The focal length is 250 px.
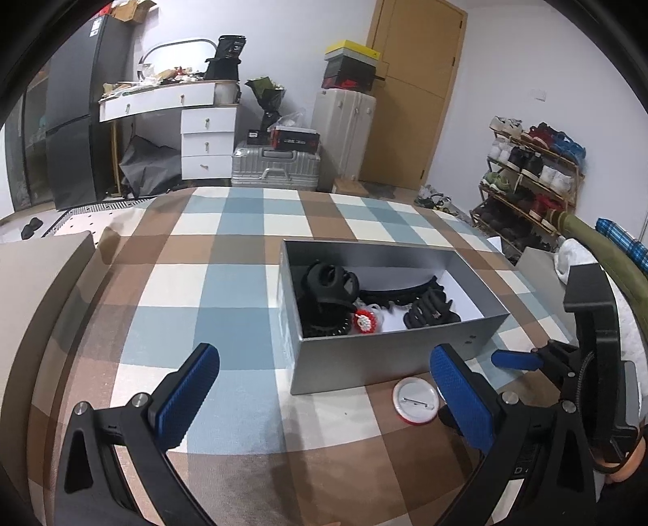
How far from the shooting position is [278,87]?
4.172ft

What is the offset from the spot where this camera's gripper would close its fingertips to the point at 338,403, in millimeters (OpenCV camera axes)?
(10, 54, 27)

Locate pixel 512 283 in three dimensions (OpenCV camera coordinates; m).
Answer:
(0.337, 0.012, 0.354)

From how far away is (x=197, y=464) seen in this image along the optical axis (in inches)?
4.01

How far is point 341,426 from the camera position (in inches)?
5.68

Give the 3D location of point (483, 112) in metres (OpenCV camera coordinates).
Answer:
(1.303, -1.340, 1.383)

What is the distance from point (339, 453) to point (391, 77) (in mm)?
2297

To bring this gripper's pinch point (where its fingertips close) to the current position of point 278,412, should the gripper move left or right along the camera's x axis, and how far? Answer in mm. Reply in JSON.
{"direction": "left", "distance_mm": 30}

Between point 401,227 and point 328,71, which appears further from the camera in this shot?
point 328,71

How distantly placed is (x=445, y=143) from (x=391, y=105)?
0.64 metres

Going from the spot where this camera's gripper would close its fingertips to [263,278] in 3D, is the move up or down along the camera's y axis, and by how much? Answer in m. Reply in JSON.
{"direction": "up", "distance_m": 0.033}

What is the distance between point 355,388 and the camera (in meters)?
0.17

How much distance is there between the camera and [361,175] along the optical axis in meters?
2.08

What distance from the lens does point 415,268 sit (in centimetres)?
24.0

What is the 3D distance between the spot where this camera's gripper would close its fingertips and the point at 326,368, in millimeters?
23

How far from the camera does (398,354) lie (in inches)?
5.93

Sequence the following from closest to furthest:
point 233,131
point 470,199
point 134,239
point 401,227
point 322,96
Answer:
point 134,239 < point 401,227 < point 233,131 < point 322,96 < point 470,199

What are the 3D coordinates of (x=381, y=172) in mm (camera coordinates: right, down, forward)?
(521, -943, 2094)

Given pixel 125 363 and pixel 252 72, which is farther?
pixel 252 72

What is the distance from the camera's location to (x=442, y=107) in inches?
68.48

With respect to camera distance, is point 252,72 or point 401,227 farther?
point 252,72

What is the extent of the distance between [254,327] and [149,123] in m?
2.08

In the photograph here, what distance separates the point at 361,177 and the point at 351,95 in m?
0.95

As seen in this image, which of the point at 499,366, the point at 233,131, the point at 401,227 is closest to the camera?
the point at 499,366

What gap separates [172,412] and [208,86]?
155.4 centimetres

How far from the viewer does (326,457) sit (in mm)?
125

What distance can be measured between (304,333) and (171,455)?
137mm
